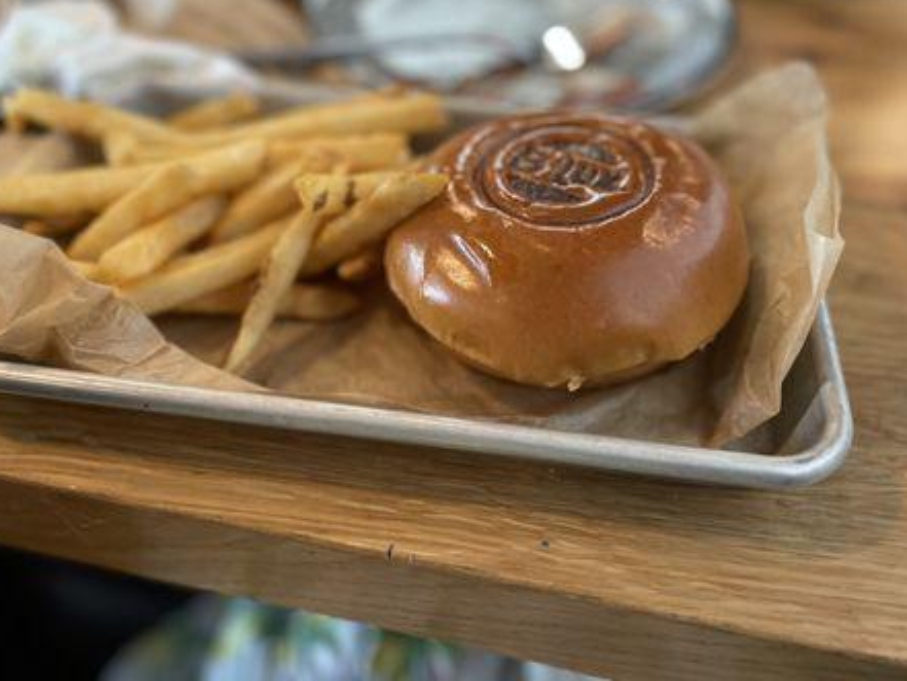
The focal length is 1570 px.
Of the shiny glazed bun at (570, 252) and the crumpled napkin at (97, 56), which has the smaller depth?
The shiny glazed bun is nearer.

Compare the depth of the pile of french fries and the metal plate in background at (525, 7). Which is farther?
The metal plate in background is the farther one.

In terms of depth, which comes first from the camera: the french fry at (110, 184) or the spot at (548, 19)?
The closer one is the french fry at (110, 184).

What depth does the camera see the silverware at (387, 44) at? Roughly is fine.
0.67 meters or so.

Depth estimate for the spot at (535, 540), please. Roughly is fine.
I'd say 0.46 meters.

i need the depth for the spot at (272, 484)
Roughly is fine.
It's about 0.48 meters away.

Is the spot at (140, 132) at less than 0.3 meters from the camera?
no

